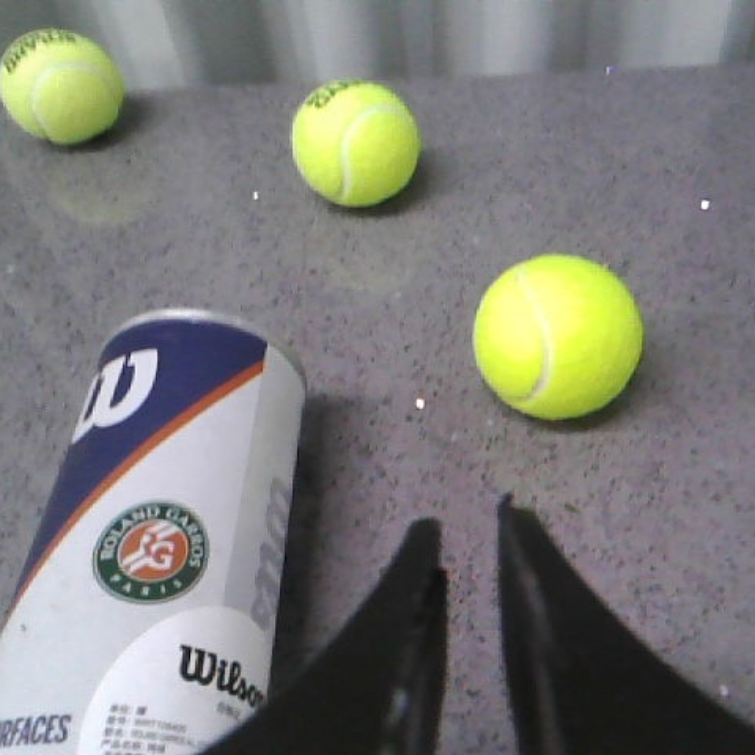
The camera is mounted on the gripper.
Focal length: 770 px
the Wilson tennis ball located at [60, 82] sideways distance from gripper	Left 23 centimeters.
fingers-to-Wilson tennis ball located at [60, 82] vertical offset, tool frame	Up 6 centimeters.
forward gap from the fingertips along the approach axis to the Wilson tennis ball located at [60, 82]	38 centimeters.
